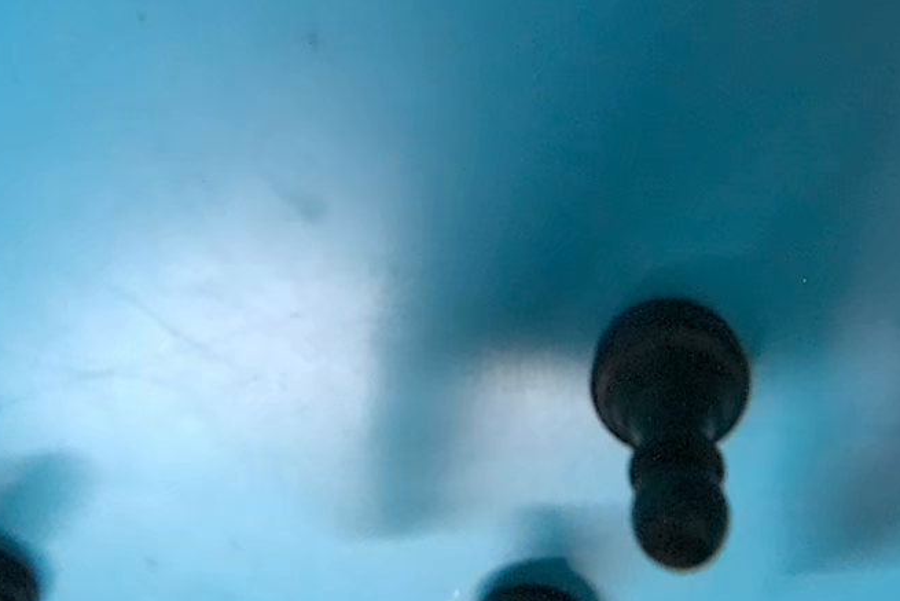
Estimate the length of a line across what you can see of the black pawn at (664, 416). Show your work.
Physical size ≈ 2.3 cm
Edges: (644, 550), (682, 299)
Apparent size = √((682 − 644)² + (550 − 299)²) = 254 px
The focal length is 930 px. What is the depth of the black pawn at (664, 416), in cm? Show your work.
Depth = focal length × physical size / apparent size = 930 × 2.3 / 254 = 8.4 cm
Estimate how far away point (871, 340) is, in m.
0.093
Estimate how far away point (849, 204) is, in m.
0.087
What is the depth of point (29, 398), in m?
0.102
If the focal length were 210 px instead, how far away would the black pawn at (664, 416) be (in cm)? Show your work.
Depth = focal length × physical size / apparent size = 210 × 2.3 / 254 = 1.9 cm
